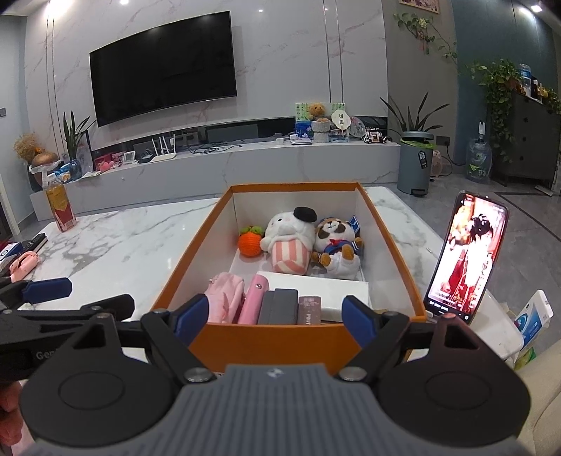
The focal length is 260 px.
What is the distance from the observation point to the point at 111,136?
1.692 m

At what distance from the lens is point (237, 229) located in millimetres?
459

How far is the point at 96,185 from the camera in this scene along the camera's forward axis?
1.704 m

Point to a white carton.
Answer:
(533,315)

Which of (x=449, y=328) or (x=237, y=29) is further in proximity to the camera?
(x=237, y=29)

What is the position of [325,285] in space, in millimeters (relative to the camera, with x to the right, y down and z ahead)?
(51, 56, 319)

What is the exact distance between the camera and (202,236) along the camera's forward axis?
1.018ft

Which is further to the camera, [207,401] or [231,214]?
[231,214]

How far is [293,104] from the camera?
167.2 centimetres

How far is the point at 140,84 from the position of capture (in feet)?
4.654

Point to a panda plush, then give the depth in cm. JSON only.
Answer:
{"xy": [336, 245], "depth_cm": 37.4}

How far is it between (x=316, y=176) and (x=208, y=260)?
1.543 metres

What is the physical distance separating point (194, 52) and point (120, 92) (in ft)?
2.109

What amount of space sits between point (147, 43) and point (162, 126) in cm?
69.3

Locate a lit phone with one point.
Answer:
[466,259]

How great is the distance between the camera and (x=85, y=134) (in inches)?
64.54

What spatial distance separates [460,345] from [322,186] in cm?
37.9

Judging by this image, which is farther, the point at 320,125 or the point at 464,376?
the point at 320,125

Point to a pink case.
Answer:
(252,303)

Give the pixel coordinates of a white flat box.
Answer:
[325, 291]

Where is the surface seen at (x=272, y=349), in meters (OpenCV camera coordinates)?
(-0.010, 0.088, 0.198)

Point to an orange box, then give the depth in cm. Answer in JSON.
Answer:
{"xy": [280, 338], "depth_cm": 19.3}

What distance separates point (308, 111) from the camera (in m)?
1.718
